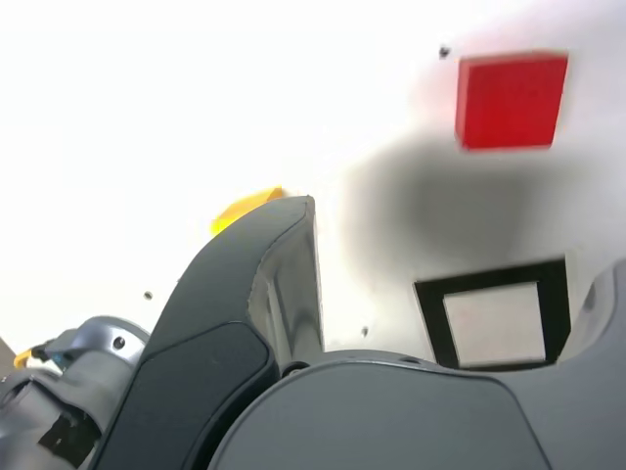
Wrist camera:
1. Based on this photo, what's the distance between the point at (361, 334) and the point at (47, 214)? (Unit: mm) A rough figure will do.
Around 286 mm
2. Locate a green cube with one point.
I can't find the green cube in this picture.
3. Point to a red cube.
(511, 100)
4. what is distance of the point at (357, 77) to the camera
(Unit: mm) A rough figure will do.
Around 218 mm
